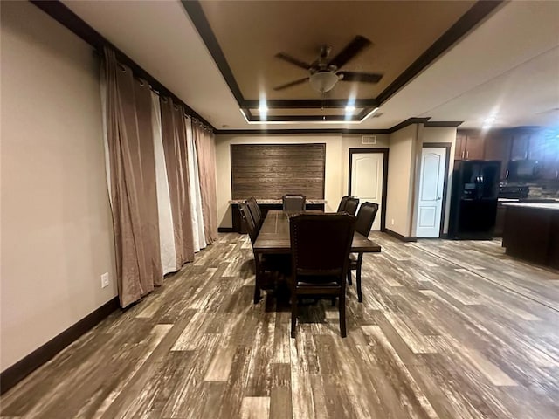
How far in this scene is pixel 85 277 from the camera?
209 cm

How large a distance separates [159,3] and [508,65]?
3.31 meters

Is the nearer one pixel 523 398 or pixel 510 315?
pixel 523 398

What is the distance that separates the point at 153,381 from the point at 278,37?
3000 millimetres

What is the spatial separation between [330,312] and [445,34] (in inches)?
110

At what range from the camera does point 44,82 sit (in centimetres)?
173

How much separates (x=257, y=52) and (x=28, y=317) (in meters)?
2.97

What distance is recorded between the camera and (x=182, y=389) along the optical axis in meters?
1.54

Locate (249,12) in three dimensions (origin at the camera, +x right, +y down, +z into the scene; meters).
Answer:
(-0.24, -1.60, 2.02)

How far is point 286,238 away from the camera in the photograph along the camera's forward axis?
237 cm

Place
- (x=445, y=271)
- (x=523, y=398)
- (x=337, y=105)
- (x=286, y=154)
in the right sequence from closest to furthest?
(x=523, y=398)
(x=445, y=271)
(x=337, y=105)
(x=286, y=154)

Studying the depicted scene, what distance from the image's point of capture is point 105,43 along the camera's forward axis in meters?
2.14

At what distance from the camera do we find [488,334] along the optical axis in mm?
2119

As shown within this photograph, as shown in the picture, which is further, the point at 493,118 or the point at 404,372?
the point at 493,118

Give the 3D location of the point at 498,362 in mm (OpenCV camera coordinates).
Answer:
(1575, 1104, 1790)

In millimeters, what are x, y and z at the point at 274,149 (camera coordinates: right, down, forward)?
(-117, -1459, 6062)

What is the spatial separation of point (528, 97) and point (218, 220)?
6129 millimetres

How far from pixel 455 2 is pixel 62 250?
3.50m

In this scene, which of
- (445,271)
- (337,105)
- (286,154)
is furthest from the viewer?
(286,154)

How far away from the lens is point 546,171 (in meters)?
5.80

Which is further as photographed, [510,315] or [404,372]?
[510,315]

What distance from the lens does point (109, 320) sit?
2.29 metres

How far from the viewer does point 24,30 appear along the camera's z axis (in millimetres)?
1579
